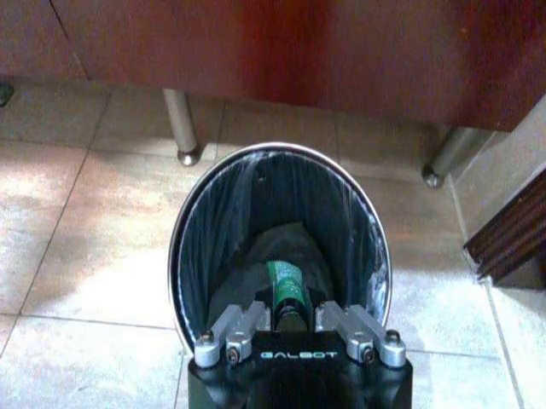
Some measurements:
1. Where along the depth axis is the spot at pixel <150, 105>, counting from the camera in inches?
29.5 in
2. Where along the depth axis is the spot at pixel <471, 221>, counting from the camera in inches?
24.6 in
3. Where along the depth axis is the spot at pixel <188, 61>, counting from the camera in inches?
16.9 in
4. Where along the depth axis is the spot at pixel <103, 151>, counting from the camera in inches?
26.7 in
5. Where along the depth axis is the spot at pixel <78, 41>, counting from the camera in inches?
16.3 in
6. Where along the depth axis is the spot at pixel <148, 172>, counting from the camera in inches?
26.1 in
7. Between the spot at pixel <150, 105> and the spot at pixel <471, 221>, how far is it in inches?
32.3 in
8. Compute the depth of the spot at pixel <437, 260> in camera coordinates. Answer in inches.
24.3 in
